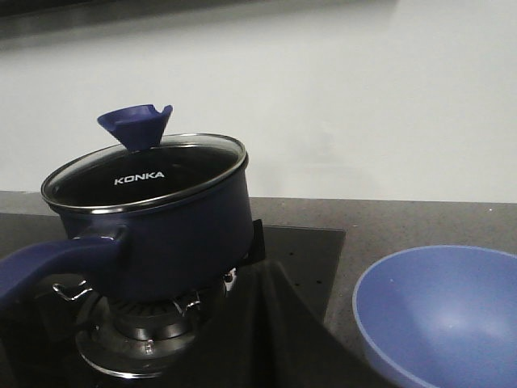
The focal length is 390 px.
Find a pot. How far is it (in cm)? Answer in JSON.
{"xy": [151, 208], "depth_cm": 26.2}
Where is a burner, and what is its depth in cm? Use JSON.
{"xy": [133, 339], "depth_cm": 34.1}
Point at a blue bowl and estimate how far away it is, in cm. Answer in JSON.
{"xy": [435, 307], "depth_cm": 33.0}
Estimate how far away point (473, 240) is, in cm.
44.7
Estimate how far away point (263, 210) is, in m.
0.579
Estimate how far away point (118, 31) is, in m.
0.581
